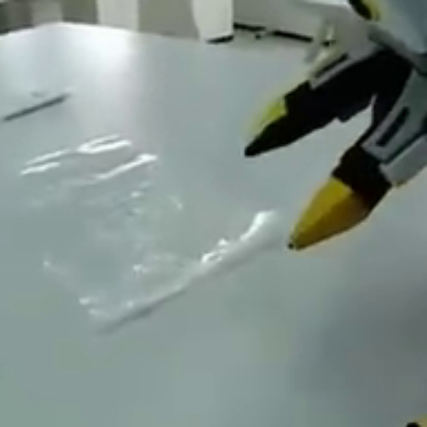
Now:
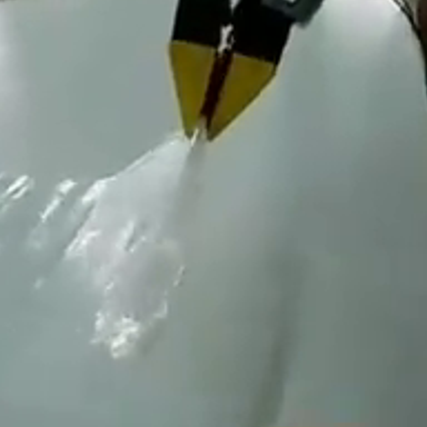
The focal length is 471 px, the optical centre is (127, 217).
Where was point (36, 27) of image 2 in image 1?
[182, 68]
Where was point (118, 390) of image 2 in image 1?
[175, 379]
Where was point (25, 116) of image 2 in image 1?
[155, 143]
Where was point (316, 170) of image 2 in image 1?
[393, 259]
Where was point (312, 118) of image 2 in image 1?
[403, 217]
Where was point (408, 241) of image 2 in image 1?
out of view
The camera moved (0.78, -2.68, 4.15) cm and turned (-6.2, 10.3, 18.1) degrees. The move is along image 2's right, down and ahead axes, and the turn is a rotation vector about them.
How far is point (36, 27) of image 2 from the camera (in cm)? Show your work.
Same point in image 1: (182, 68)
Lens distortion: too large to triangulate
Depth ~ 71.2 cm
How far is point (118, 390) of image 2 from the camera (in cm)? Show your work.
Same point in image 1: (175, 379)
Lens distortion: too large to triangulate
Depth ~ 21.8 cm
